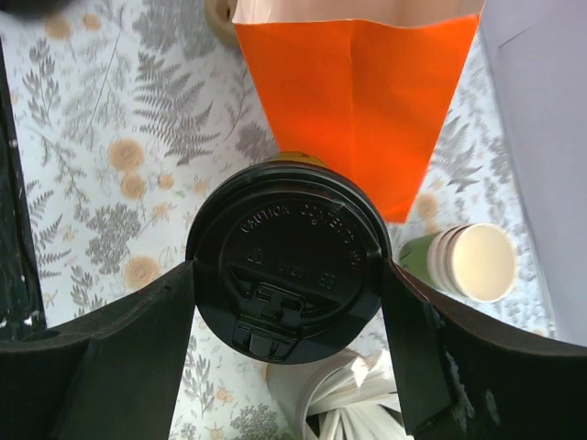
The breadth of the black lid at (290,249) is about 7.8 cm.
